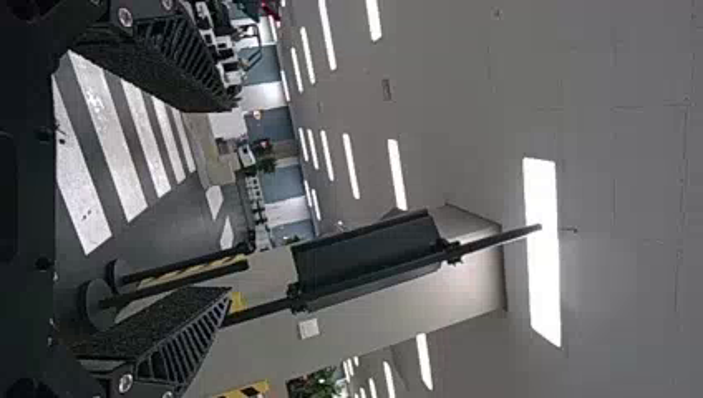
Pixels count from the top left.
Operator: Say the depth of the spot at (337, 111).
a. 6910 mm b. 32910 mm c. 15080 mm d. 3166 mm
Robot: a
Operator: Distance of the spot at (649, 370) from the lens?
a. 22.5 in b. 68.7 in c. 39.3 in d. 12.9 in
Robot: b
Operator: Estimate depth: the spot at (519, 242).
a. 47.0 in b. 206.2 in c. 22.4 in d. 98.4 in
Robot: d
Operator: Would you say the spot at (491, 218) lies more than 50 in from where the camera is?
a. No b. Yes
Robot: b
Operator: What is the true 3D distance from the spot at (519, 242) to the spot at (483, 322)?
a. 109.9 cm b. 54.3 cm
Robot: a
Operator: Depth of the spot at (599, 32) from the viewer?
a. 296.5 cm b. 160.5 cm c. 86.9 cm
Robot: b
